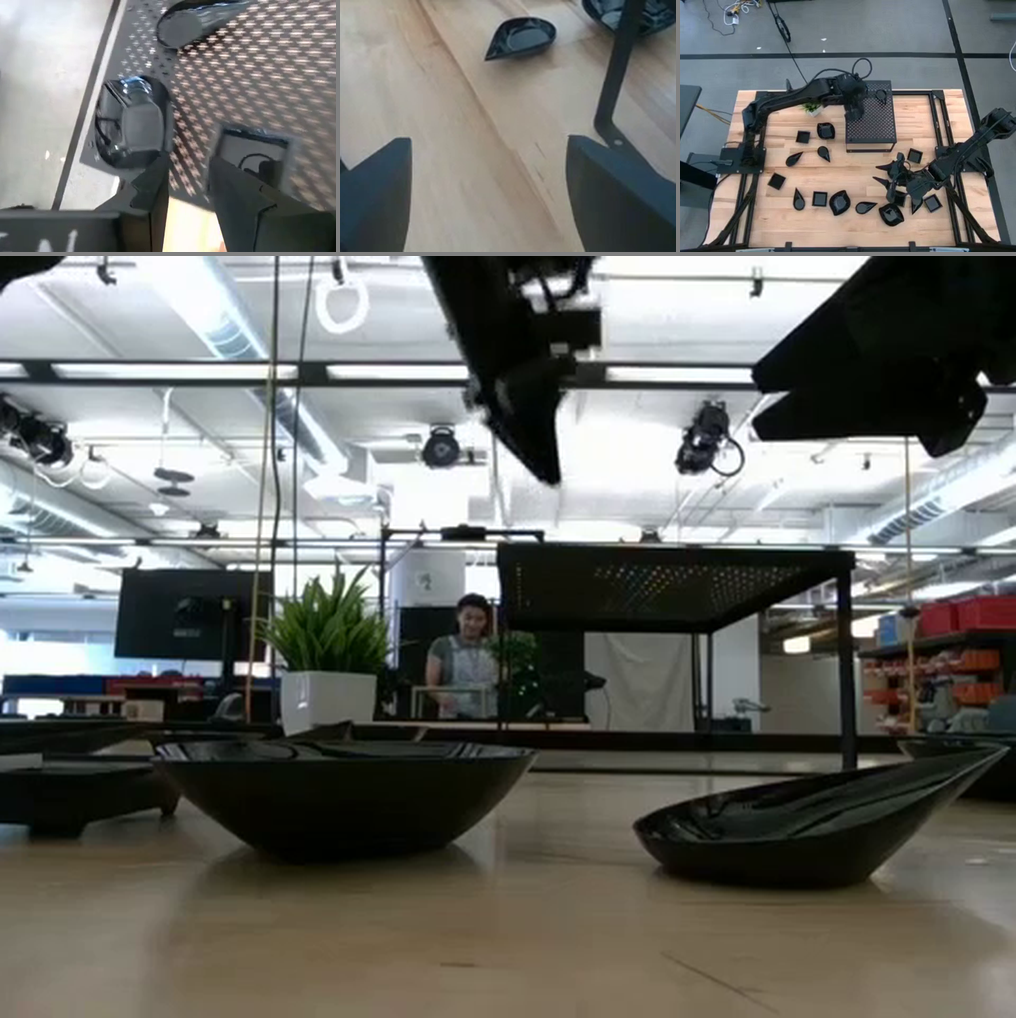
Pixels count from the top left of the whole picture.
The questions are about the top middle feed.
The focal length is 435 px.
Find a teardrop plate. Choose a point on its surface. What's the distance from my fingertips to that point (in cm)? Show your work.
Where the fingertips would meet: at (493, 154), depth ≈ 10.9 cm
Teardrop plate: at (521, 38), depth ≈ 38.7 cm
Ahead = object depth − fingertip depth = 38.7 − 10.9 = 27.8 cm
Right of the fingertips ≈ 5.2 cm
Down from the fingertips ≈ -5.6 cm
Total distance = √(ahead² + right² + down²) = √(27.8² + 5.2² + (-5.6)²) = 28.8 cm
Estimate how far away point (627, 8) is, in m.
0.26
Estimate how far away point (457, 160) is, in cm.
30.7
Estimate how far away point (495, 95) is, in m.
0.35
